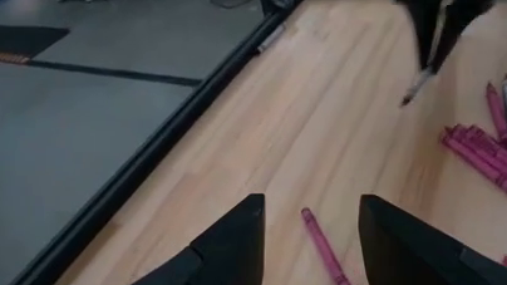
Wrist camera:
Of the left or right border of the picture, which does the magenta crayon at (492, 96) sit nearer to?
right
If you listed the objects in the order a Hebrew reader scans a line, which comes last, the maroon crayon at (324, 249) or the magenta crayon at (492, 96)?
the maroon crayon
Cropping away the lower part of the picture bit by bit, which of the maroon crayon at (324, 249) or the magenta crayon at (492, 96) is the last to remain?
the magenta crayon
